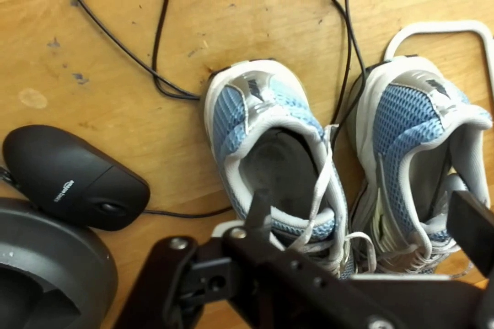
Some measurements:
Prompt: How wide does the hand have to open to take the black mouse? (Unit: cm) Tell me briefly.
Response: 6.4 centimetres

